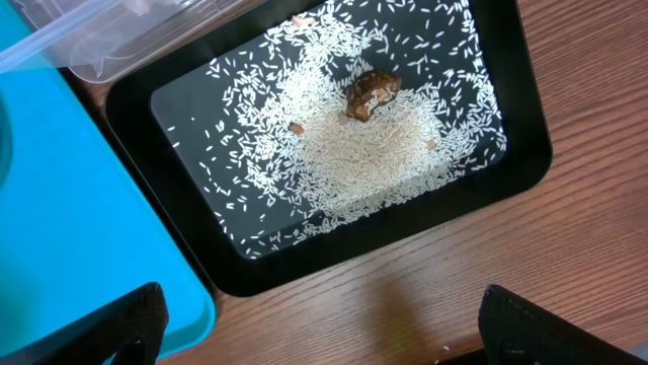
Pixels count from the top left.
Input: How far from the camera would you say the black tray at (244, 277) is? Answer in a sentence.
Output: I'd estimate 11.3 in.
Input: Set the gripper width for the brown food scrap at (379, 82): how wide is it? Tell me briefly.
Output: Approximately 1.0 in.
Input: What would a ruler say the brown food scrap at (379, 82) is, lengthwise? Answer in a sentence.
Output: That's around 1.7 in.
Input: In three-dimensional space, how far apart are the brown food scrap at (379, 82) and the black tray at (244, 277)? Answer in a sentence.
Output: It's about 7.7 in.
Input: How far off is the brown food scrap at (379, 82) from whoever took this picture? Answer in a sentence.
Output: That's 9.1 in.
